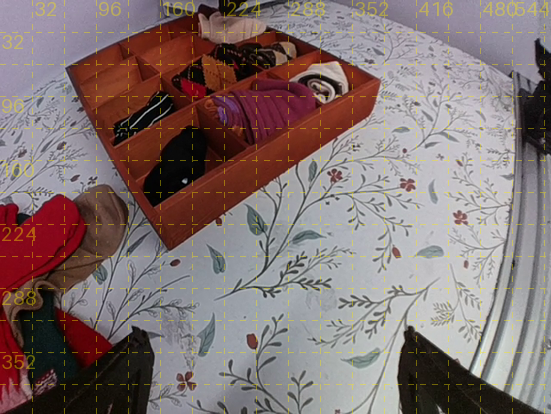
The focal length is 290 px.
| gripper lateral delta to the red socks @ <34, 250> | Left 7.7 in |
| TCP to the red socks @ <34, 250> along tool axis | 3.4 in |
